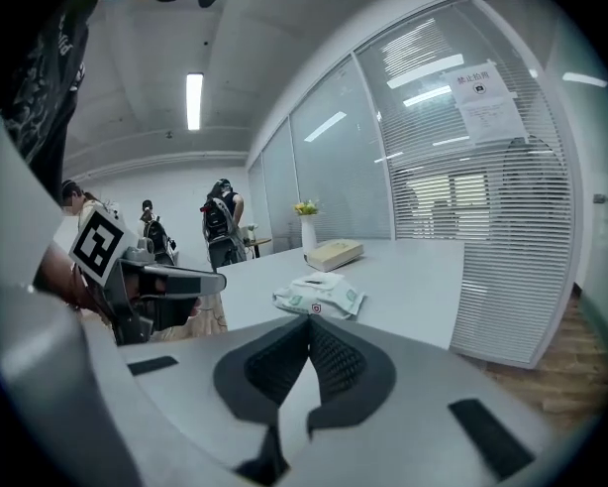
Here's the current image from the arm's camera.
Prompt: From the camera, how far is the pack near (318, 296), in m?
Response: 0.28m from the camera.

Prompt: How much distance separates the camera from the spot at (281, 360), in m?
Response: I'd say 0.07m.

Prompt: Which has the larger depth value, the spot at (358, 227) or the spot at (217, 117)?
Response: The spot at (217, 117) is the farther one.

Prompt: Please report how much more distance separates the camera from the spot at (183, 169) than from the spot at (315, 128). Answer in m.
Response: Something like 1.57m.

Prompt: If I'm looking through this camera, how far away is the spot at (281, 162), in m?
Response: I'd say 2.04m.

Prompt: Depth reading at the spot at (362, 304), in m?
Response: 0.30m, roughly.

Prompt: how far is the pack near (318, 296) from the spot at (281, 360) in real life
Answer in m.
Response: Just about 0.22m.

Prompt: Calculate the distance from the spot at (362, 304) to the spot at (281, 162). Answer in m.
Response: Around 2.24m, point to point.

